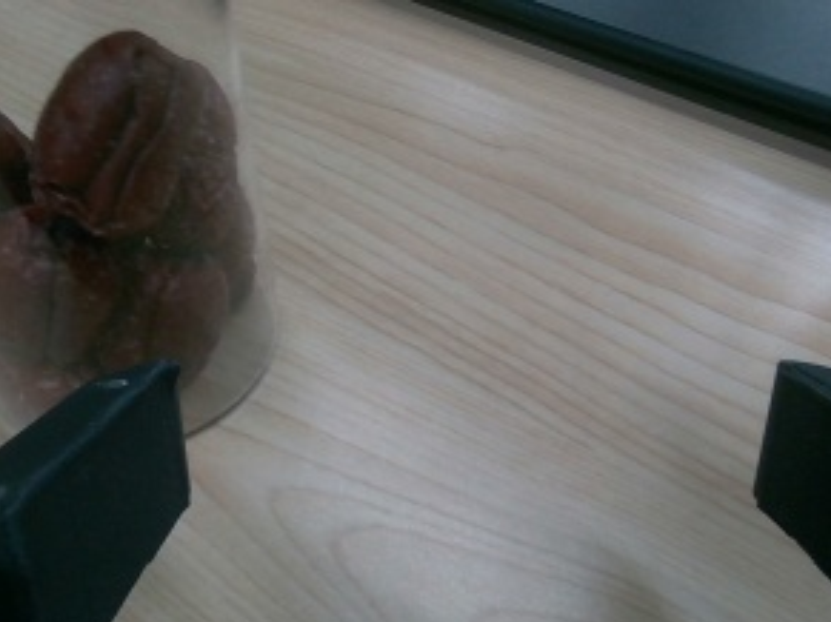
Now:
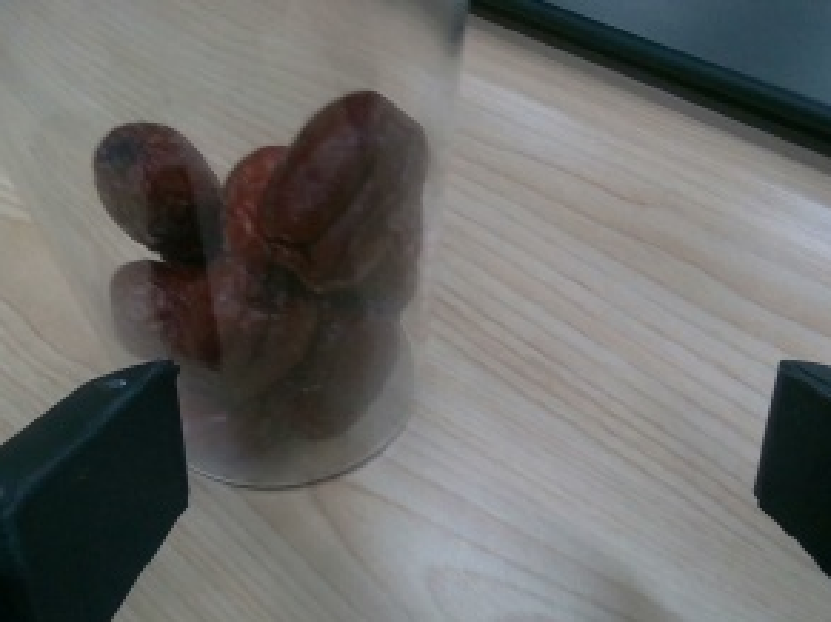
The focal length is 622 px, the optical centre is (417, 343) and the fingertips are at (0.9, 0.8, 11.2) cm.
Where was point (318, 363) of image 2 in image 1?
[138, 312]
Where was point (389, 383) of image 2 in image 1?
[231, 319]
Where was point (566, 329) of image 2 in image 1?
[420, 265]
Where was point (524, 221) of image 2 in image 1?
[383, 168]
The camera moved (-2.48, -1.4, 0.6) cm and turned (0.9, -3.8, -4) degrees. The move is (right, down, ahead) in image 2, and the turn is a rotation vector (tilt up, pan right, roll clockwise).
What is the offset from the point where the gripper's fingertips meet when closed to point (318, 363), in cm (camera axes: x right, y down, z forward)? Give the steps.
Same point in image 1: (138, 312)
Lens distortion: small
With the camera's turn undone = (138, 312) rotated by (-0.9, 3.8, 4) degrees = (189, 305)
Shift in x = 189 - 318 = -129 px
Pixels from centre = 189 - 417 = -228 px
Depth = (focal length * move right - pixels from centre * move ahead) / shift = (622 * (-2.48) - (-228) * 0.6) / (-129) = (-1542.56 - (-136.8)) / (-129) = -1405.76 / (-129) = 10.9 cm
Right of the camera = (x - centre x) * depth / focal length = (318 - 417) * 10.9 / 622 = -1.7 cm
Down from the camera = (y - centre y) * depth / focal length = (363 - 343) * 10.9 / 622 = 0.4 cm
Offset = (right, down, depth) - fingertips = (-1.7, 0.4, 10.9) - (0.9, 0.8, 11.2) = (-2.6, -0.4, -0.3) cm
Between the fingers? maybe
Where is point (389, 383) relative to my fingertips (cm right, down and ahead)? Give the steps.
Same point in image 1: (231, 319)
Lens distortion: small
With the camera's turn undone = (231, 319) rotated by (-0.9, 3.8, 4) degrees = (277, 318)
Shift in x = 277 - 389 = -112 px
Pixels from centre = 277 - 417 = -140 px
Depth = (focal length * move right - pixels from centre * move ahead) / shift = (622 * (-2.48) - (-140) * 0.6) / (-112) = (-1542.56 - (-84)) / (-112) = -1458.56 / (-112) = 13.0 cm
Right of the camera = (x - centre x) * depth / focal length = (389 - 417) * 13.0 / 622 = -0.6 cm
Down from the camera = (y - centre y) * depth / focal length = (383 - 343) * 13.0 / 622 = 0.8 cm
Offset = (right, down, depth) - fingertips = (-0.6, 0.8, 13.0) - (0.9, 0.8, 11.2) = (-1.5, 0.0, 1.8) cm
Between the fingers? no
